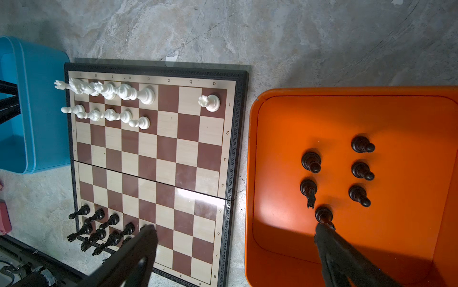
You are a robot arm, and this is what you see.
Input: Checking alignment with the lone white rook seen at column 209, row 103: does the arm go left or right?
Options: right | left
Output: left
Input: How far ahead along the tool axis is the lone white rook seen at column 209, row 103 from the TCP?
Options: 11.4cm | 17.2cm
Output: 11.4cm
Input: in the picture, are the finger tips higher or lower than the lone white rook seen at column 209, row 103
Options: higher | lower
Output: lower
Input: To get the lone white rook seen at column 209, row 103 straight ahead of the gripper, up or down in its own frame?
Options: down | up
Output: up
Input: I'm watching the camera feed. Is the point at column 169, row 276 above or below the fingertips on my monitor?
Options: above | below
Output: below
